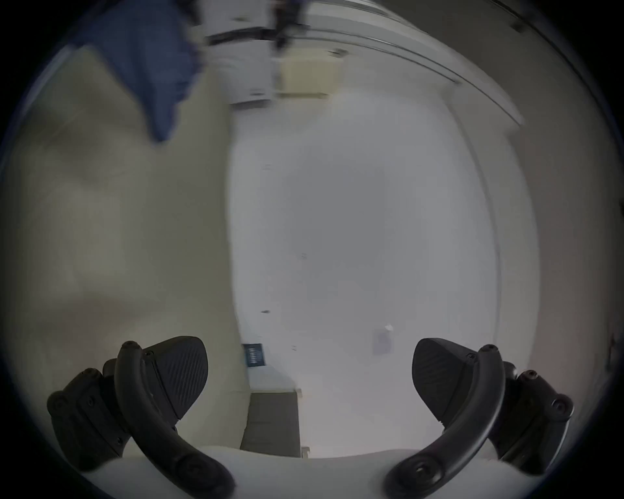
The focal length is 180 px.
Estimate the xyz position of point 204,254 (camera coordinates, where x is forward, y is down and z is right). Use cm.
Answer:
(68.9, 2.1, -45.1)

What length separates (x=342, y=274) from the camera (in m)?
1.204

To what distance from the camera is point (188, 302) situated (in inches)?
20.67

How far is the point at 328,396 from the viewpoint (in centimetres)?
105.5

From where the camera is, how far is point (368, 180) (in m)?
1.289

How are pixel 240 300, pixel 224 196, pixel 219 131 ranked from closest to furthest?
pixel 219 131 < pixel 224 196 < pixel 240 300

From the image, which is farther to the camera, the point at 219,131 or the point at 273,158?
the point at 273,158

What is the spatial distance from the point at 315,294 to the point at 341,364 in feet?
1.783

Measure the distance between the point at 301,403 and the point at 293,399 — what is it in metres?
0.083

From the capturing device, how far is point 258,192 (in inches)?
47.22

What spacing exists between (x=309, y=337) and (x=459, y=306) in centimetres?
136.6

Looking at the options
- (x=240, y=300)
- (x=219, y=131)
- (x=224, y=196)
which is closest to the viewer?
(x=219, y=131)

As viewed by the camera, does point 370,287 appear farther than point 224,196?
Yes

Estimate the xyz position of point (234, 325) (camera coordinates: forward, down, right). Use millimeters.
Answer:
(1020, 471, -481)

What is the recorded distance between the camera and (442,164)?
1.307 m

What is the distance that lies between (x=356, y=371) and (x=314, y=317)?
1.726 ft

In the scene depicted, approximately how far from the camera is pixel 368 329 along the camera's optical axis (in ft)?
3.872

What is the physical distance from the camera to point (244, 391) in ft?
3.085

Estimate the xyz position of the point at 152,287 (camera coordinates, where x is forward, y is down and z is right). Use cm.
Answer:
(34.6, 9.4, -40.4)

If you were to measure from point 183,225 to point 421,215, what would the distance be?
1532 millimetres

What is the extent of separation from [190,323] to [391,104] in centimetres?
213.5

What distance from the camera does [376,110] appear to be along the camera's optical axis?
128.5 centimetres
